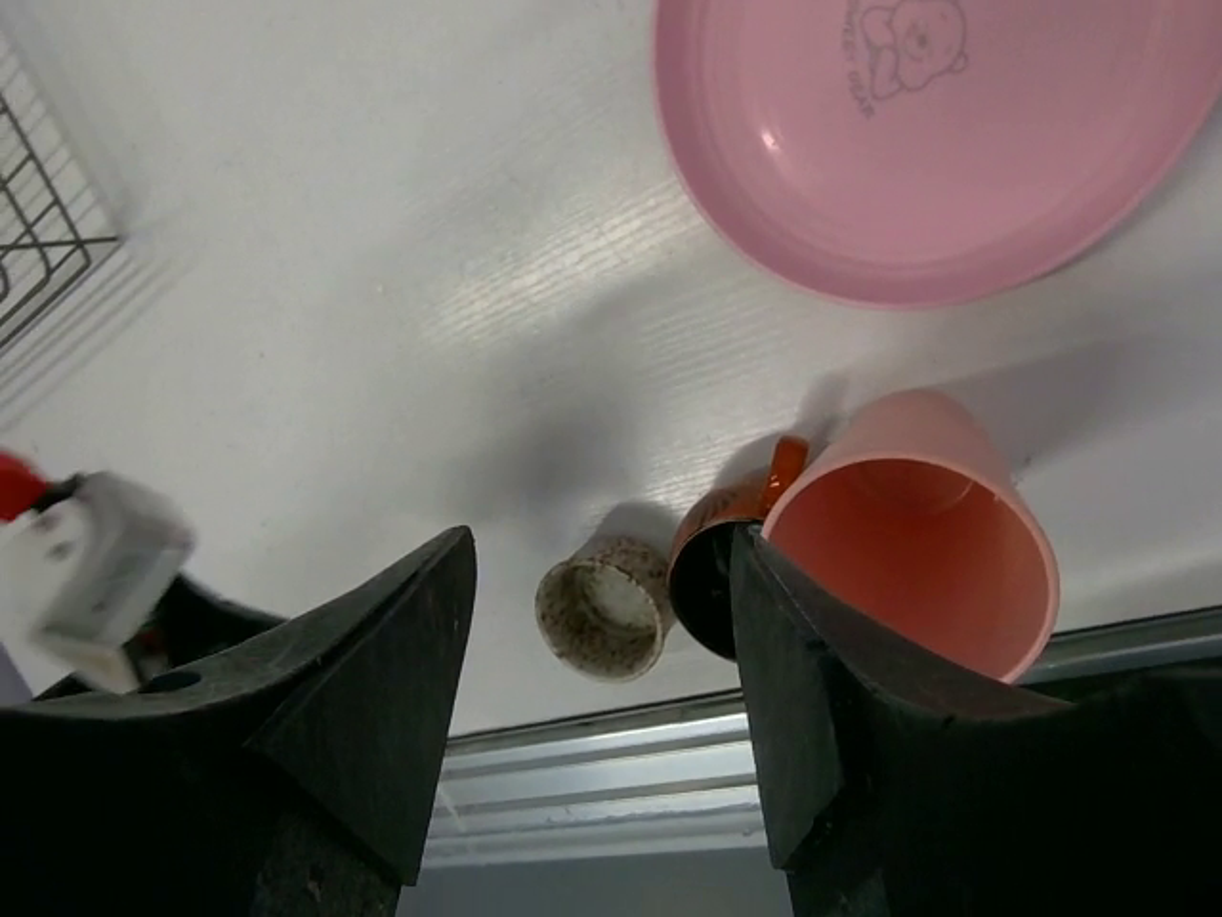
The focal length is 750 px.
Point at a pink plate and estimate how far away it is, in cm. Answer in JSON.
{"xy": [905, 153], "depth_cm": 29.8}
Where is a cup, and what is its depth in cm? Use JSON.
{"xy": [905, 520], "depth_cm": 33.4}
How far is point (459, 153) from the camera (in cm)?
37.5
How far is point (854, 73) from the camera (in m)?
0.30
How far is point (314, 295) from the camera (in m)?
0.44
